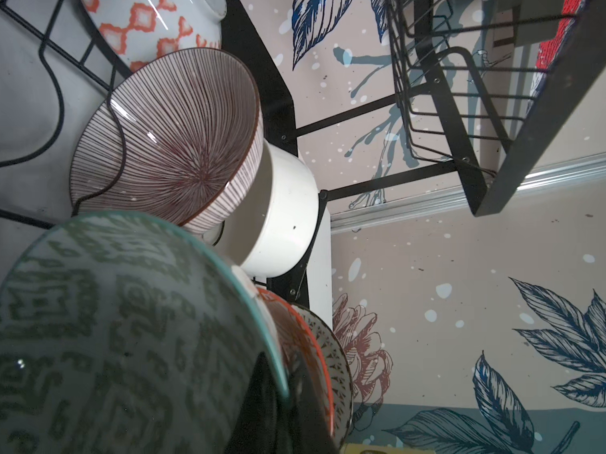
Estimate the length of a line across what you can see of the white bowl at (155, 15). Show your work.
Actual size ~ 8.1 cm
Edge pixels: (93, 22), (219, 22)
Apparent size = 219 - 93 = 126 px
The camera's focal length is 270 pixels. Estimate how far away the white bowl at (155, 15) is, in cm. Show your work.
Depth = focal length * actual size / apparent size = 270 * 8.1 / 126 = 17.4 cm
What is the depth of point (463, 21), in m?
0.453
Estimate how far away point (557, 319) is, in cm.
47.6
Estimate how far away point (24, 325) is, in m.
0.106
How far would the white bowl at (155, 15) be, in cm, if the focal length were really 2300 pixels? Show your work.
Depth = focal length * actual size / apparent size = 2300 * 8.1 / 126 = 147.9 cm
